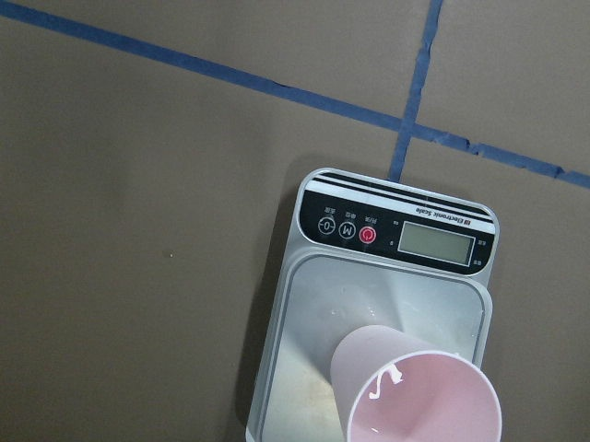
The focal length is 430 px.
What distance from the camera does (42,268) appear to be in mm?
290

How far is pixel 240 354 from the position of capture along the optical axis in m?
0.31

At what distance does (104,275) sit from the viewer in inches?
11.63

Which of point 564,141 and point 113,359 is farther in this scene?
point 564,141

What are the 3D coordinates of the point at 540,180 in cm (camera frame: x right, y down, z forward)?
(19.0, -3.4, 33.1)

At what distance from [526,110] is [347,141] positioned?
0.14 m

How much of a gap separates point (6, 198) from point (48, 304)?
0.250ft

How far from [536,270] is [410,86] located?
0.17 meters

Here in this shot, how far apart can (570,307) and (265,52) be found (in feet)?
1.00

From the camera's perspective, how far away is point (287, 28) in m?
0.30

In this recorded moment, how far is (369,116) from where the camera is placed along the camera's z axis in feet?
1.02

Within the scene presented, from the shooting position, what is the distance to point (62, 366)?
0.969 feet

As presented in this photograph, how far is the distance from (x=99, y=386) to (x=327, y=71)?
274 millimetres

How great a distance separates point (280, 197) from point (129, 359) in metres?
0.16

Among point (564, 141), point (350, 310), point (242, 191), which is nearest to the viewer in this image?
point (350, 310)

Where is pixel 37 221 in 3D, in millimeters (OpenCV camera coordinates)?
(-174, -1, 288)

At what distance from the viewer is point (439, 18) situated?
313mm

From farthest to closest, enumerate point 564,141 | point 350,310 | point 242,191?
point 564,141, point 242,191, point 350,310

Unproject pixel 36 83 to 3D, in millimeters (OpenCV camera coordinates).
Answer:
(-171, -93, 283)

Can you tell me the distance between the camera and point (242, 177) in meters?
0.30

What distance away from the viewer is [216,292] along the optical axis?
0.30 meters

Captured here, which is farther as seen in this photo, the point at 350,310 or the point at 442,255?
the point at 442,255
